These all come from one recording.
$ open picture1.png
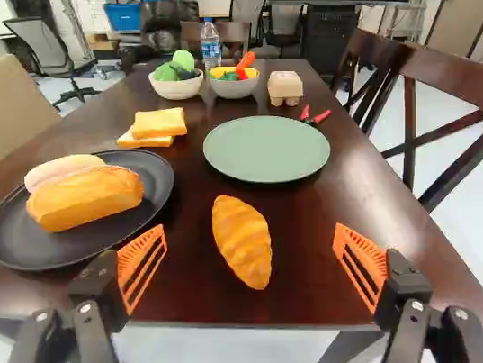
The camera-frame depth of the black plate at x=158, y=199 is 34.1 cm.
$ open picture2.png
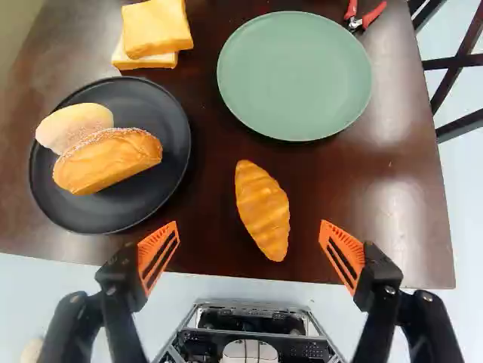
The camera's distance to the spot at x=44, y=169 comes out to 27.4 cm.
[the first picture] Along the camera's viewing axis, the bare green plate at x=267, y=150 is 45.1 cm out.
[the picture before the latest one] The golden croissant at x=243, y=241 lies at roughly 23.8 cm from the camera.
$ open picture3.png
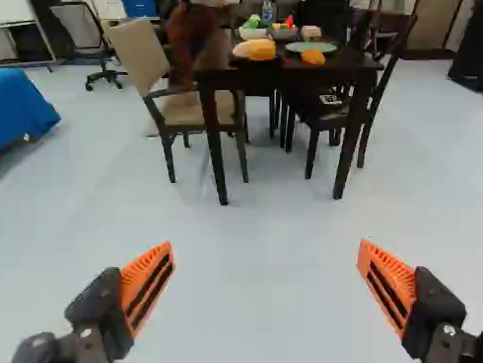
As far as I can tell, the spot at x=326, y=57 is 110.8 cm from the camera.
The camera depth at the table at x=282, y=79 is 100.8 cm.
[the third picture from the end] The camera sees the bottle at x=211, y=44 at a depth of 67.9 cm.
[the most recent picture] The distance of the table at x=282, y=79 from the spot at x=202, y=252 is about 87.5 cm.
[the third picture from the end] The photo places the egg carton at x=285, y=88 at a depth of 60.9 cm.
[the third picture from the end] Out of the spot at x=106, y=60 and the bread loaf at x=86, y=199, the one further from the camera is the spot at x=106, y=60.
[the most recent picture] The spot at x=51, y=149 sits 209.6 cm from the camera.
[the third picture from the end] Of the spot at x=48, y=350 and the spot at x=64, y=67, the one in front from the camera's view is the spot at x=48, y=350.
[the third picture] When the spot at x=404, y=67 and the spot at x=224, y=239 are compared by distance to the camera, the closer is the spot at x=224, y=239.
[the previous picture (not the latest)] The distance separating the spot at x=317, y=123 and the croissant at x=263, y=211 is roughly 17.4 cm.
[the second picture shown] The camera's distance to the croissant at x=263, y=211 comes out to 22.3 cm.
